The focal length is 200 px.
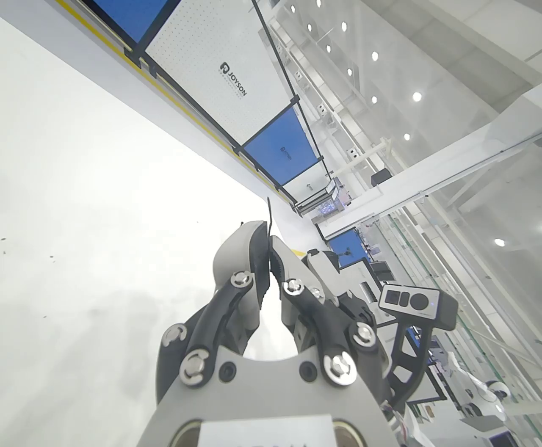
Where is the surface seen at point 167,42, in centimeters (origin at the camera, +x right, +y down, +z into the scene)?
(-82.5, -156.1, 151.0)

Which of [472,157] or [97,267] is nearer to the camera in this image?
[97,267]

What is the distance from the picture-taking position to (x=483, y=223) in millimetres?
3570

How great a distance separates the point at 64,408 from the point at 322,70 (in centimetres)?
711.2

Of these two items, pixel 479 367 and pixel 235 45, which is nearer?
pixel 235 45

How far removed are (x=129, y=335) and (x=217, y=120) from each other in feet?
7.861

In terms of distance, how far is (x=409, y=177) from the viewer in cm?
310.1

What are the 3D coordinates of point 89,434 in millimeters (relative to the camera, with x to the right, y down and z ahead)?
(-127, 141, 127)

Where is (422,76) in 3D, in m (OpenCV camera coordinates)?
(2.750, -2.873, 3.336)

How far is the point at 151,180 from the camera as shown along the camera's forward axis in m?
0.300

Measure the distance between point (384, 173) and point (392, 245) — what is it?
198.7cm

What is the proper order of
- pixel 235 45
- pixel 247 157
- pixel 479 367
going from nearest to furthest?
pixel 235 45 → pixel 247 157 → pixel 479 367

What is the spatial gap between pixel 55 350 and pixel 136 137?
0.313m

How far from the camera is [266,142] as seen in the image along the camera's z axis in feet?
7.959

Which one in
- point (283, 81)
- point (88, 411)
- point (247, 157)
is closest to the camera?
point (88, 411)

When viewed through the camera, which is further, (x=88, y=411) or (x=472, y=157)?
(x=472, y=157)

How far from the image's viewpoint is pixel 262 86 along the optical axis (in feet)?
6.236

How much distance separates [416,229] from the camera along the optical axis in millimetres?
4382

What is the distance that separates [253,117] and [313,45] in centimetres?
514.8

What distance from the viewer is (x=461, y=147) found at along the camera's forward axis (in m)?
2.717

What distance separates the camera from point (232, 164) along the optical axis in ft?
7.174

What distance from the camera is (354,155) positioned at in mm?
4770

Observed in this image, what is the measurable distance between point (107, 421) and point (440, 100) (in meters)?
5.127
